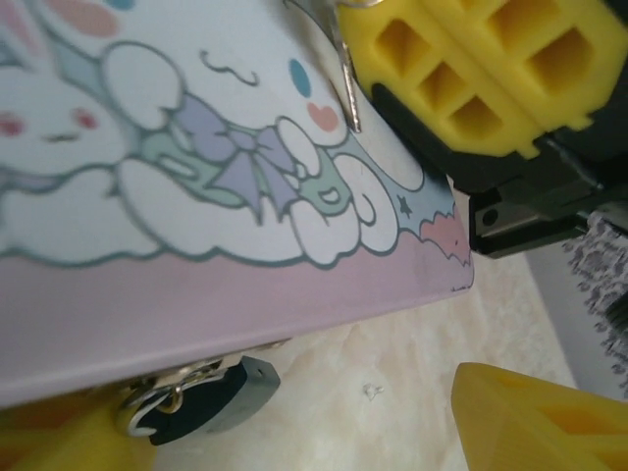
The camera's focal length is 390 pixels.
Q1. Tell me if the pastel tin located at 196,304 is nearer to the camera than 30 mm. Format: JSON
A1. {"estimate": false}

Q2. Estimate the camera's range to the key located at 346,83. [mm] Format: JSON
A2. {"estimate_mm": 85}

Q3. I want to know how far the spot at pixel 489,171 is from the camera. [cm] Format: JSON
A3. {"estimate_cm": 9}

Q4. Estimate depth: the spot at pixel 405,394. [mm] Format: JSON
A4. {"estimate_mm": 201}

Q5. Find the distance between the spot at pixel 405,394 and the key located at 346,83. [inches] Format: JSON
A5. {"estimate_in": 7}

